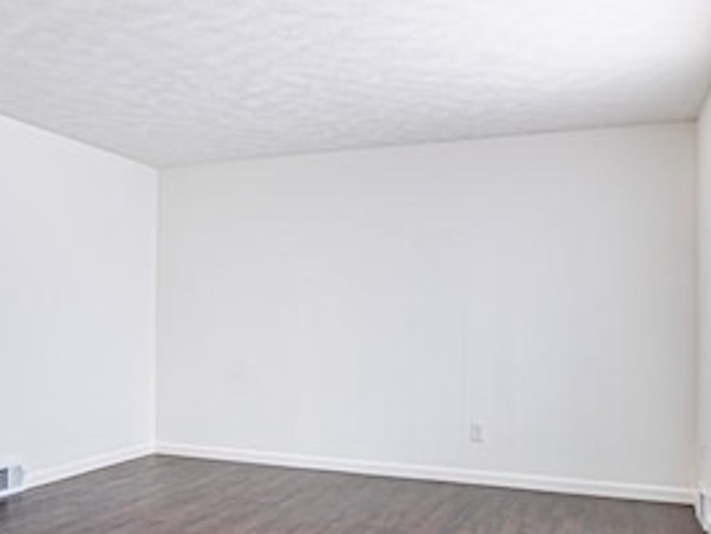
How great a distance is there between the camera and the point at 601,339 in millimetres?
5696

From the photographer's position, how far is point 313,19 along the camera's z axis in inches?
137

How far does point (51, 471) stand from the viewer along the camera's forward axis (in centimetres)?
523

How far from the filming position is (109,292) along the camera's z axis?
606 centimetres

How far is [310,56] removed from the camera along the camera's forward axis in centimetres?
398

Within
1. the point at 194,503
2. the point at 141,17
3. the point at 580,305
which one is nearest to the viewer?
the point at 141,17

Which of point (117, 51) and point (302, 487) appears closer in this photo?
point (117, 51)

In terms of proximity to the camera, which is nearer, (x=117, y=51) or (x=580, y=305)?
(x=117, y=51)

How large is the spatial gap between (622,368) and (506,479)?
1.09 meters

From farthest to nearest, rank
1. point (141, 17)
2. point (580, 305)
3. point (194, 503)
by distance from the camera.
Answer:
point (580, 305)
point (194, 503)
point (141, 17)

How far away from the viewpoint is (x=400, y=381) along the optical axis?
239 inches

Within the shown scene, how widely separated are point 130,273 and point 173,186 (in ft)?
2.89

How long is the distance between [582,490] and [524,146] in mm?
2393

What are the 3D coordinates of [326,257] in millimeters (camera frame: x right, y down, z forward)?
(-259, -66, 6294)

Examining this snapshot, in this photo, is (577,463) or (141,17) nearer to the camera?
(141,17)

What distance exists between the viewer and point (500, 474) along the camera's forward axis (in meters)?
5.81

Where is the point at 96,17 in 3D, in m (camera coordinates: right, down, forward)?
(-1.12, -1.07, 3.32)

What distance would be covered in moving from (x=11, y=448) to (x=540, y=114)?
401cm

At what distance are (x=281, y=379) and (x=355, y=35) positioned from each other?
132 inches

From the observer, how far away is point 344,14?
345 cm

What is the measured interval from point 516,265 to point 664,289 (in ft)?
3.03

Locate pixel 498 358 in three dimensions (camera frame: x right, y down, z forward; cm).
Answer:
(97, 66, 587)

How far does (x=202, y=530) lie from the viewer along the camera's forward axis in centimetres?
427
